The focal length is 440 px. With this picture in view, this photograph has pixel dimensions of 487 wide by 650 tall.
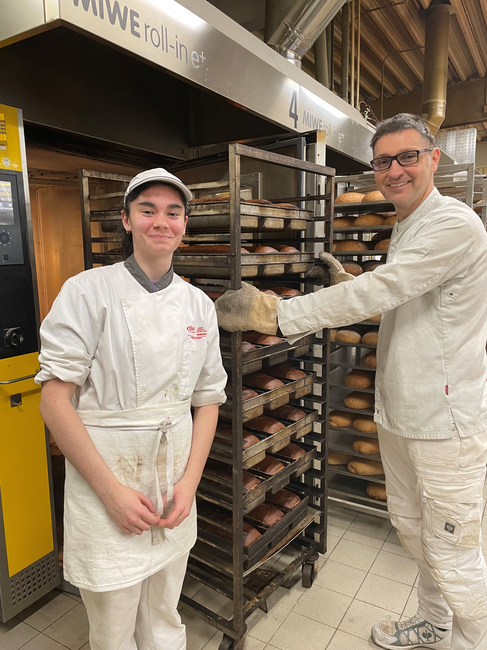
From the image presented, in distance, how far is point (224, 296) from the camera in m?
1.66

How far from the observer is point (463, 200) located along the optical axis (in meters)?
4.06

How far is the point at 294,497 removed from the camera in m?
2.15

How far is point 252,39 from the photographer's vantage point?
1.91m

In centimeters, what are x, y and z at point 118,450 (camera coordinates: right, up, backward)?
(-33, -34, -119)

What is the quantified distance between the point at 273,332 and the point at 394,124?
2.89 ft

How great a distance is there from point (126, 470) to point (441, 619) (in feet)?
5.06

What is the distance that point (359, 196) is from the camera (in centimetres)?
273

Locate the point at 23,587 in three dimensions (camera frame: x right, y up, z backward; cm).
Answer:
(-95, -113, -192)

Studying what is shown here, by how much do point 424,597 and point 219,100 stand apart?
9.11ft

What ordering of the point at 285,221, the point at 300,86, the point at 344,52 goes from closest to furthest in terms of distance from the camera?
the point at 285,221, the point at 300,86, the point at 344,52

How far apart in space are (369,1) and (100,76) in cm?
253

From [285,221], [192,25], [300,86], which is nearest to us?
[192,25]

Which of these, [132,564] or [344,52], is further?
[344,52]

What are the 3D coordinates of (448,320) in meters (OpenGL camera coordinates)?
(0.73, 0.02, -1.58)

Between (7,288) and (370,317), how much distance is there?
161 centimetres

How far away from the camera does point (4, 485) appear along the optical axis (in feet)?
5.94

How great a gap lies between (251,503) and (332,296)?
0.91 metres

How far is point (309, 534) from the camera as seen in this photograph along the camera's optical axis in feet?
7.54

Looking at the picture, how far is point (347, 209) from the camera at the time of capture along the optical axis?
2.74m

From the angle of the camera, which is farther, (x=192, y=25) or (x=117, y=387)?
(x=192, y=25)

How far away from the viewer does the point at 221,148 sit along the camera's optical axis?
2.81 metres

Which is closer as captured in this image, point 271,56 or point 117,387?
point 117,387
